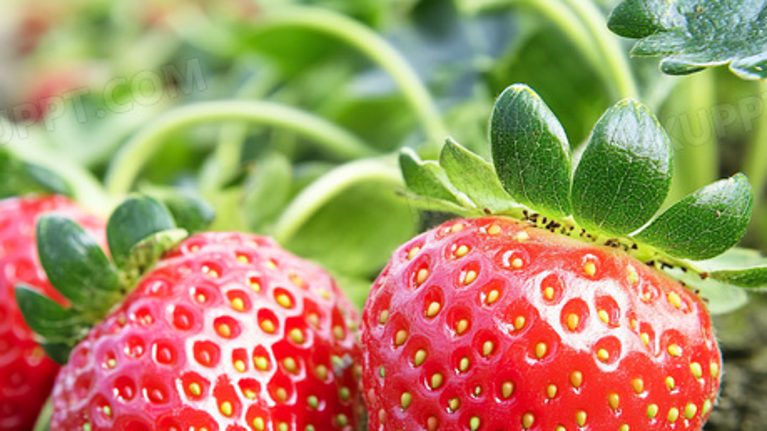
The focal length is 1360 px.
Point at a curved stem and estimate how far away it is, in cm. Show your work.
Pixel: (223, 114)
Edges: (116, 154), (363, 141)
Size in pixels = sqrt((363 - 116)^2 + (154 - 141)^2) = 247 px
True size: about 3.4 cm
Distance from the camera = focal length * true size / size in pixels = 1360 * 3.4 / 247 = 18.7 cm
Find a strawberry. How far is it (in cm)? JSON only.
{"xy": [545, 334], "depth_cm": 13.2}
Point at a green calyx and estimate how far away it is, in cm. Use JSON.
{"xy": [600, 192], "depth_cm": 13.1}
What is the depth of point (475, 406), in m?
0.133
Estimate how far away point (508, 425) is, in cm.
13.3
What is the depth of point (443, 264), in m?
0.137
